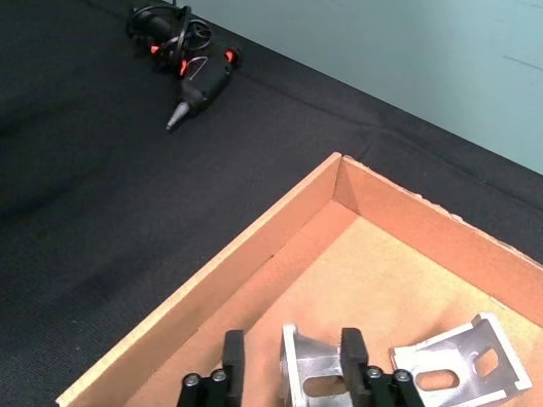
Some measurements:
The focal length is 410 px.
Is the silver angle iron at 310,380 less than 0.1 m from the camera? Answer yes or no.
no
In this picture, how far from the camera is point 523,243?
about 0.271 m
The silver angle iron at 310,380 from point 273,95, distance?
about 0.246 m
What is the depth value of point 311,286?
about 0.240 m
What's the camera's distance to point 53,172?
about 0.291 m
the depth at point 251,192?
about 0.288 m
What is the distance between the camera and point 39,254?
about 0.245 m
